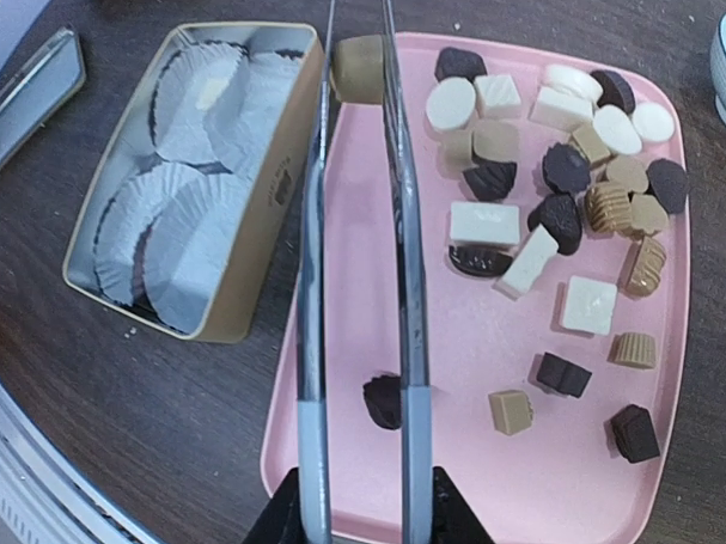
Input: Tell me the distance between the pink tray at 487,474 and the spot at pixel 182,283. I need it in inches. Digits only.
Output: 8.2
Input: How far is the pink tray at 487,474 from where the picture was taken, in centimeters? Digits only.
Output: 19.1
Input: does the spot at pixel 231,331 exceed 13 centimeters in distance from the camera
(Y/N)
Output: Y.
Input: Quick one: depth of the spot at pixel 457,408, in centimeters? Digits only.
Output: 20.1
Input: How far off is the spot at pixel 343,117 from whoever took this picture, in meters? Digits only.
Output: 0.232
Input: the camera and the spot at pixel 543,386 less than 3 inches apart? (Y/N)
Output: N.
